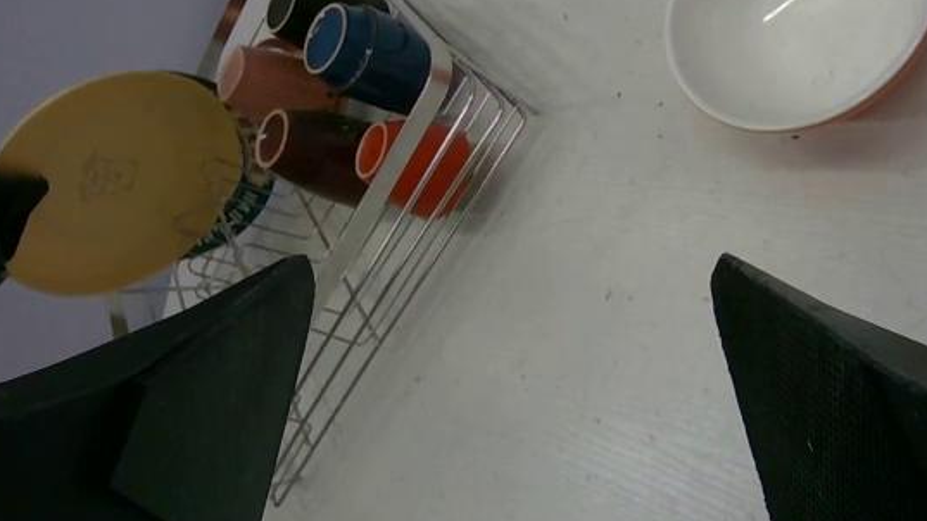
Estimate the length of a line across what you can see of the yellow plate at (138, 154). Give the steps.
True size ≈ 16.4 cm
Edge pixels: (105, 76), (135, 280)
Size in the image = √((135 − 105)² + (280 − 76)²) = 206 px
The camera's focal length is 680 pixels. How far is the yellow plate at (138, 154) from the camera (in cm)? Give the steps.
Depth = focal length × true size / size in the image = 680 × 16.4 / 206 = 54.1 cm
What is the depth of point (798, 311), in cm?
10.3
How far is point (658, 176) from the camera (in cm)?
37.5
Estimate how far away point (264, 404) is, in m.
0.119
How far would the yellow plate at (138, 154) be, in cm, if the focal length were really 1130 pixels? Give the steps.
Depth = focal length × true size / size in the image = 1130 × 16.4 / 206 = 90.0 cm
